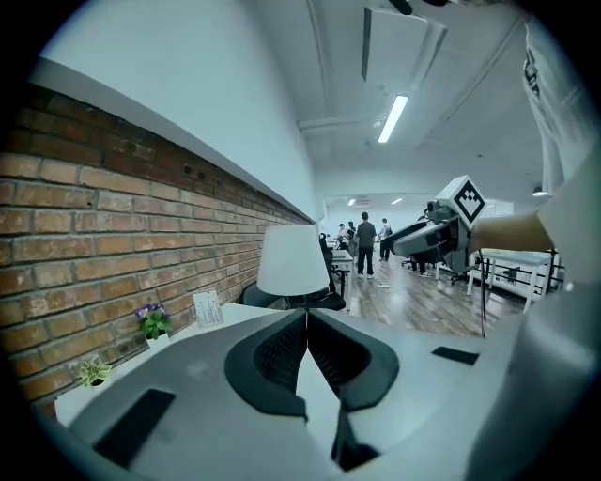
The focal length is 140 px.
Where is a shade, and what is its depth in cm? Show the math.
Pixel: (293, 266)
Edges: (293, 225), (293, 295)
Size in the image = 295 − 225 = 70 px
True size ≈ 17.1 cm
Depth = focal length × true size / size in the image = 140 × 17.1 / 70 = 34.2 cm
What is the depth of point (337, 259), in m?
1.886
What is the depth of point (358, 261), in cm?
341.0
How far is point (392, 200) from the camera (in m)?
4.242
